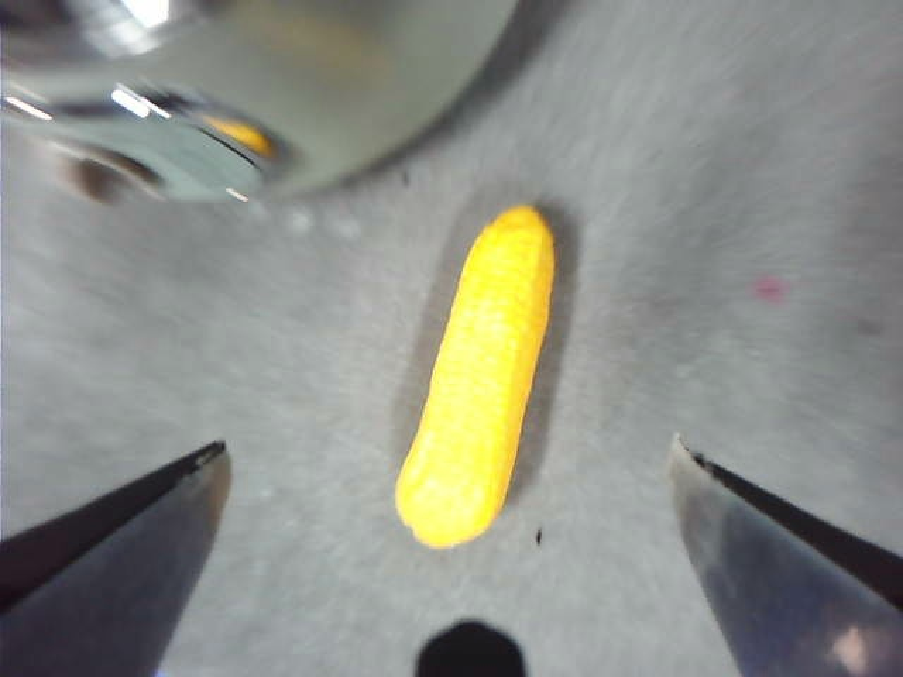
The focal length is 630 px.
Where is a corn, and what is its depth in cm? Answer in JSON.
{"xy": [480, 374], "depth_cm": 24.1}
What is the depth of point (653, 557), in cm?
25.3
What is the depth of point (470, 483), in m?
0.234
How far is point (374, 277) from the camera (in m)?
0.292
